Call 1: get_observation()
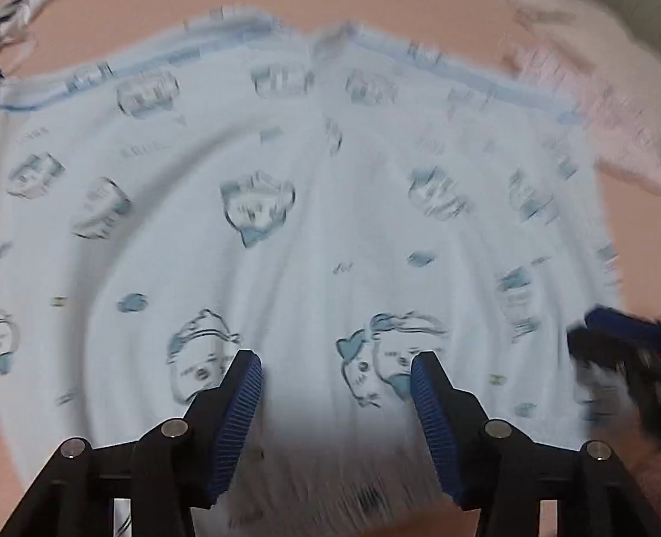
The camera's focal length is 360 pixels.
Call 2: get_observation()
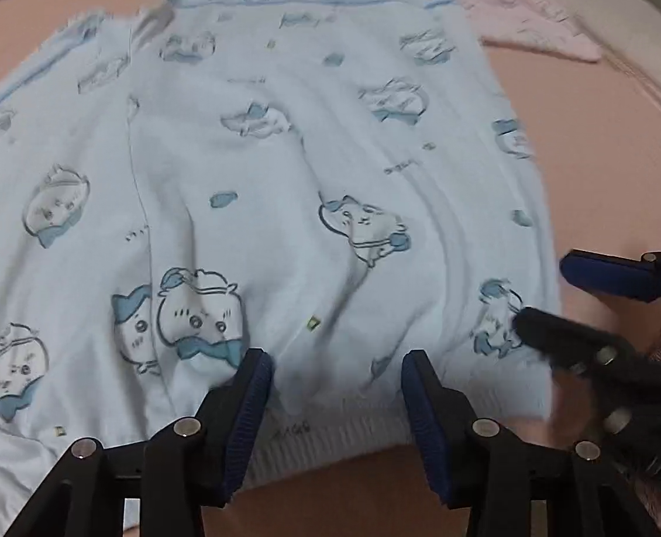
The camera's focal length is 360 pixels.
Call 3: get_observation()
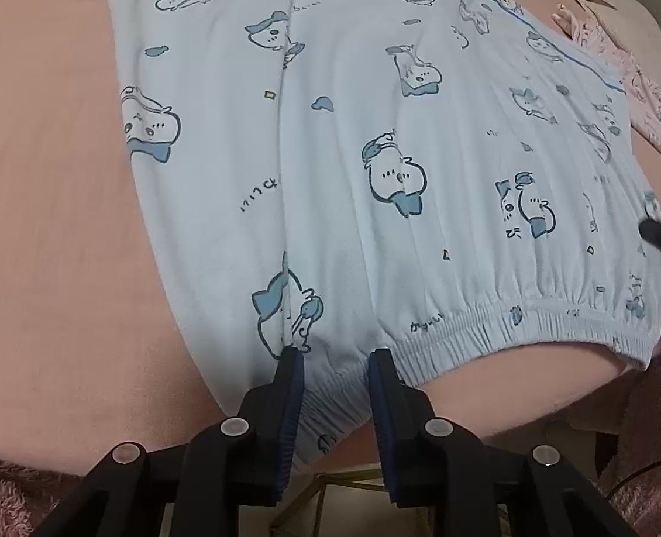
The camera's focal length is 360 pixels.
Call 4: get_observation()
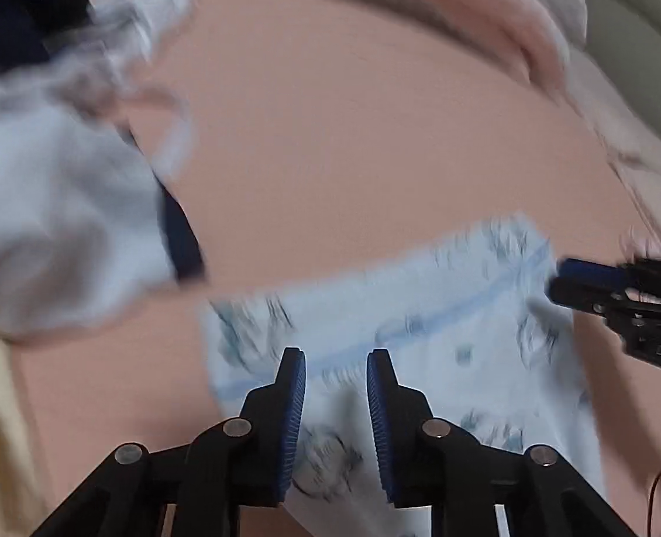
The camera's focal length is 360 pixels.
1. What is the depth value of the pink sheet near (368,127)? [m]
0.279
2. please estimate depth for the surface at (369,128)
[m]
0.279
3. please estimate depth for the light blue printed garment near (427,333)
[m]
0.194
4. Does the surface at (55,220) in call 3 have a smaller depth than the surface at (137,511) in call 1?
no
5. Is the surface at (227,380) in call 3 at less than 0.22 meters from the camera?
yes
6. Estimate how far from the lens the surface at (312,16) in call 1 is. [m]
0.280
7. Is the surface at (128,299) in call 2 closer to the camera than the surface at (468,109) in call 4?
yes
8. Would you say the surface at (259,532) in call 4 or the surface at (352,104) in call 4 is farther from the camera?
surface at (352,104) in call 4
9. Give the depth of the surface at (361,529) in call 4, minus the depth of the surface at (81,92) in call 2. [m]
-0.030
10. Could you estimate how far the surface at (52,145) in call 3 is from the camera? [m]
0.115
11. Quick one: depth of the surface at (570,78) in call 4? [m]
0.648
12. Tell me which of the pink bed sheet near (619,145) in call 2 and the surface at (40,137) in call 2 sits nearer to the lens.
surface at (40,137) in call 2
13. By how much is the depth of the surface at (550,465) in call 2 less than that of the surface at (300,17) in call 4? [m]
0.300
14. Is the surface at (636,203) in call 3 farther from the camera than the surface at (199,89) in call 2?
yes
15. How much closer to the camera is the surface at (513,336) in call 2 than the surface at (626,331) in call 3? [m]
0.030
